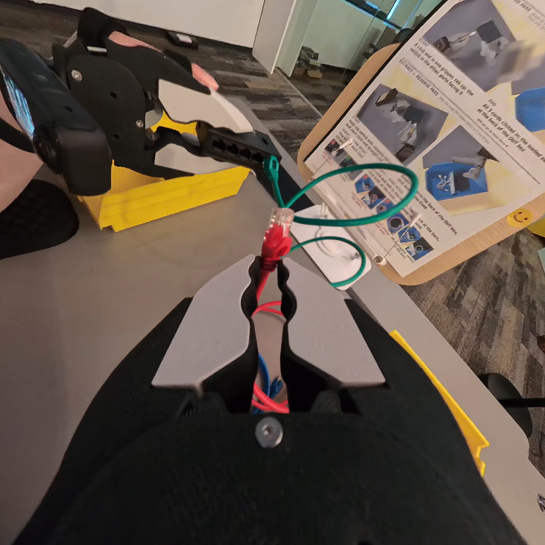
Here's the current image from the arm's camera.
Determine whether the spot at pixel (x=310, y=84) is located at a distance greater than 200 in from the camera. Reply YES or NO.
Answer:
NO.
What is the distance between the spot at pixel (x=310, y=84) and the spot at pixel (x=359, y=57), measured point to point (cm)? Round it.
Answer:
173
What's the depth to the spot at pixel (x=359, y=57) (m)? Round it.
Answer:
4.03
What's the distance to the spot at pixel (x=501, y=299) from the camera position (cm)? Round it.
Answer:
232
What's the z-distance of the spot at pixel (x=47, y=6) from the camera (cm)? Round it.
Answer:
175
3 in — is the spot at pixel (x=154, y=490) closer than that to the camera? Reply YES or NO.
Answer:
YES.
